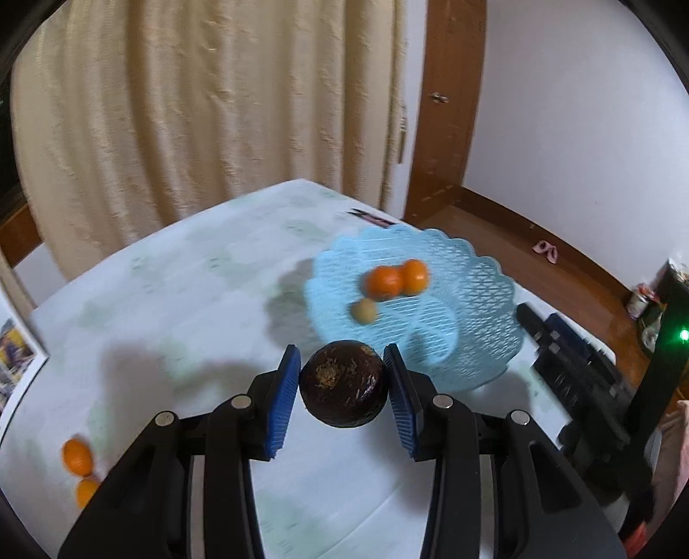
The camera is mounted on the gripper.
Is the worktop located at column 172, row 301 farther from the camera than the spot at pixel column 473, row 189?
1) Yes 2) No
2
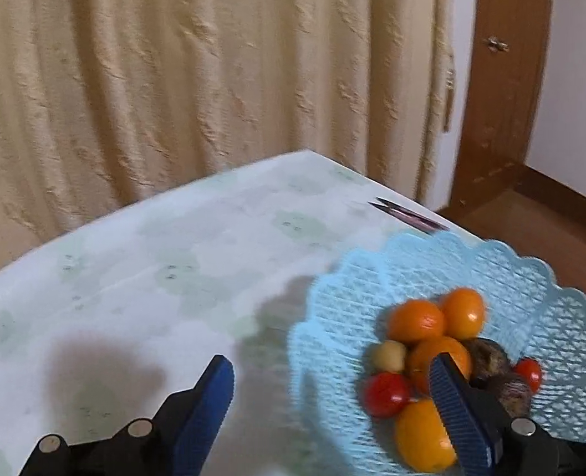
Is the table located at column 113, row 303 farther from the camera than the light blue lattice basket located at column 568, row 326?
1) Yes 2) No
1
